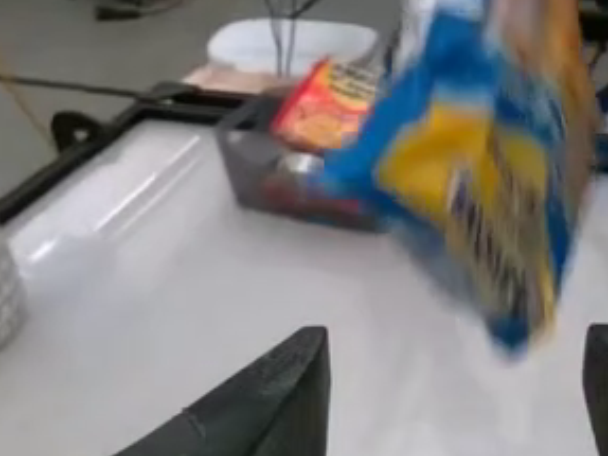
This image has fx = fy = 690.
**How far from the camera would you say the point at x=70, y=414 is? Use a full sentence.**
Looking through the camera, the point at x=70, y=414 is about 514 millimetres away.

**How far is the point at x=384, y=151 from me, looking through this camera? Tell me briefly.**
The depth at the point at x=384, y=151 is 188 millimetres.

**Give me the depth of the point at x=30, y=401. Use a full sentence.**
Looking through the camera, the point at x=30, y=401 is about 528 millimetres away.

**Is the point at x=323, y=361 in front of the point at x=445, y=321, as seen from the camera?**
Yes

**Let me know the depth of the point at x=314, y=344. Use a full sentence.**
From the viewpoint of this photo, the point at x=314, y=344 is 98 millimetres away.

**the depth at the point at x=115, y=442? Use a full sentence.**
The z-distance from the camera to the point at x=115, y=442 is 486 millimetres.

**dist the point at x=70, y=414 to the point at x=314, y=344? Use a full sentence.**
The distance separating the point at x=70, y=414 and the point at x=314, y=344 is roughly 463 millimetres.

